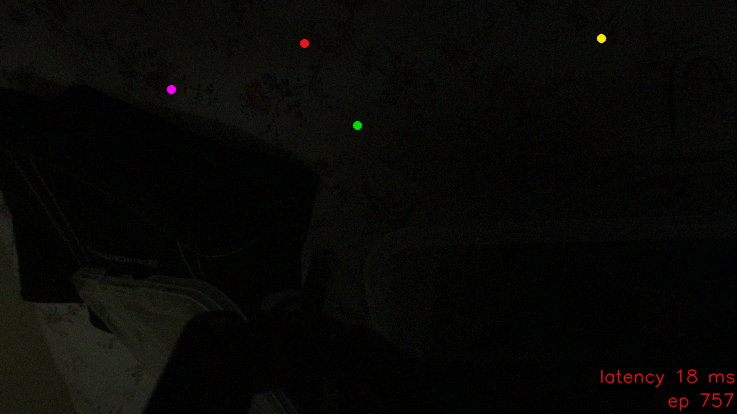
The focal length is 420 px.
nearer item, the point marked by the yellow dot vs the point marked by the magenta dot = point marked by the yellow dot
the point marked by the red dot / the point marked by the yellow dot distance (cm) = 30
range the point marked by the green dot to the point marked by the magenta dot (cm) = 23
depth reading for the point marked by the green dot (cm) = 49
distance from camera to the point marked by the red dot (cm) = 46
